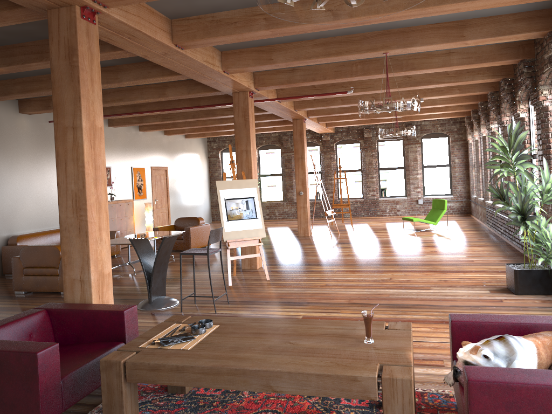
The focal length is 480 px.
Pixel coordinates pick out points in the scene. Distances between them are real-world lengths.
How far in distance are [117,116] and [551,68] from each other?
7.78 meters

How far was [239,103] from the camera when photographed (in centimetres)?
826

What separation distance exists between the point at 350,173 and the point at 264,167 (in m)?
3.23

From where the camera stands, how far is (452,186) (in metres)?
16.1

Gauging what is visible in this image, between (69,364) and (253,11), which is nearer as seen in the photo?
(69,364)

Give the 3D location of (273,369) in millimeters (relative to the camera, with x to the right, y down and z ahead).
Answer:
(-13, 964, 2494)

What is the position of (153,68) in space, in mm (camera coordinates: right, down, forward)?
(-1803, -1724, 7052)

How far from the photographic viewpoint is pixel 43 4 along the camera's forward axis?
394 cm

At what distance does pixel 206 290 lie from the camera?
683cm

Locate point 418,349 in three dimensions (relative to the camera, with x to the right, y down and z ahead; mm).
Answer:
(1239, 1431, 4151)

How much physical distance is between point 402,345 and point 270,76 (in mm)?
6078

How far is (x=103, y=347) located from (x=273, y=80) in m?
5.59

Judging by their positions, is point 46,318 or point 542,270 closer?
point 46,318

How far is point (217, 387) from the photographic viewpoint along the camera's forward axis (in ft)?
8.44

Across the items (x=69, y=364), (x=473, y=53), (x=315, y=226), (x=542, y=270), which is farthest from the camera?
(x=315, y=226)

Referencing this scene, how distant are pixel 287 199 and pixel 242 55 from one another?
11233 millimetres

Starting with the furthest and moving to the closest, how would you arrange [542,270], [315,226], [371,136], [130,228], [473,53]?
[371,136] > [315,226] > [130,228] > [473,53] > [542,270]

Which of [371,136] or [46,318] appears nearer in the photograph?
[46,318]

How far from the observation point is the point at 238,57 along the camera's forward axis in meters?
6.70

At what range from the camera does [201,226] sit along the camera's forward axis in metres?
11.1

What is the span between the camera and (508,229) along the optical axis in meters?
9.82

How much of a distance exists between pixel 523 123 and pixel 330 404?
6.95 meters

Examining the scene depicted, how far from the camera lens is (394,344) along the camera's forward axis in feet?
9.09
